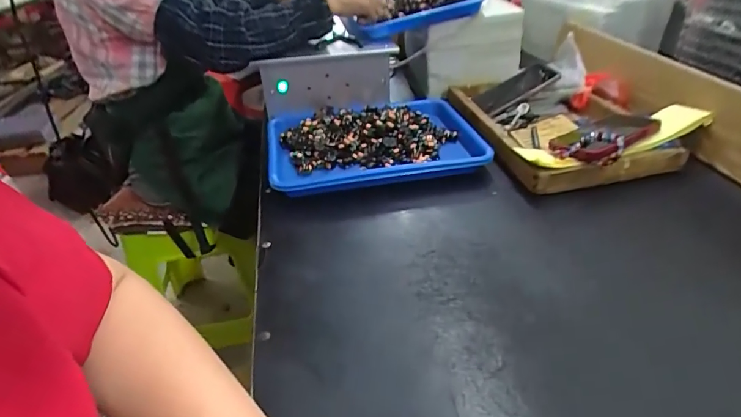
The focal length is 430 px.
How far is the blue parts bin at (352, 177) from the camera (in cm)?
70.9
